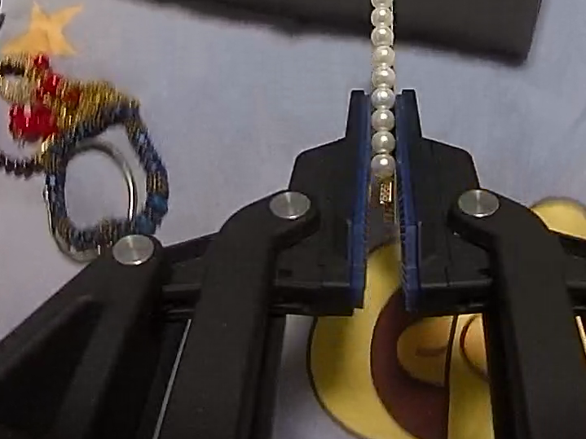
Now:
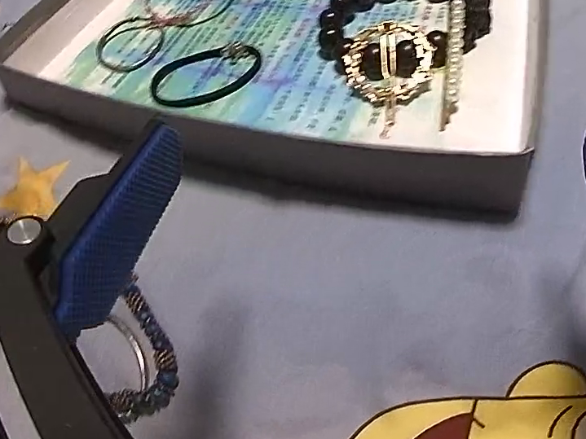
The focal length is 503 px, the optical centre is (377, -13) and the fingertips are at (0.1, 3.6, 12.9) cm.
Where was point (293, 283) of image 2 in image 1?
[302, 105]
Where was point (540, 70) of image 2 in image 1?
out of view
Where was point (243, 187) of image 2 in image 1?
[259, 22]
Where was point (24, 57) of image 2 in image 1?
out of view
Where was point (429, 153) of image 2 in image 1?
out of view
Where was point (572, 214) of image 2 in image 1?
[581, 62]
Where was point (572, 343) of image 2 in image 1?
[580, 178]
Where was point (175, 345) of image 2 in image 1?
[169, 169]
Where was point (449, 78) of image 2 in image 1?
out of view
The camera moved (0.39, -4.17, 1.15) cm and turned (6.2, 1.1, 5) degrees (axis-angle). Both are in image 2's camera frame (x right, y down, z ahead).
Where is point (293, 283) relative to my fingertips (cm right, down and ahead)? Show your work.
In image 1: (302, 105)
Lens distortion: too large to triangulate
Depth ≈ 14.8 cm
Right of the camera ≈ -2.8 cm
Down from the camera ≈ 10.1 cm
From the fingertips = (right, down, depth) - fingertips = (-2.8, 10.1, 14.8) - (0.1, 3.6, 12.9) = (-2.9, 6.5, 1.9) cm
Between the fingers? no
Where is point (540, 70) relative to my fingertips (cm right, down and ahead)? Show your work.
In image 1: out of view, so can't triangulate
Depth ≈ 18.0 cm
Right of the camera ≈ 6.1 cm
Down from the camera ≈ 3.1 cm
From the fingertips = (right, down, depth) - fingertips = (6.1, 3.1, 18.0) - (0.1, 3.6, 12.9) = (6.0, -0.5, 5.1) cm
Between the fingers? no
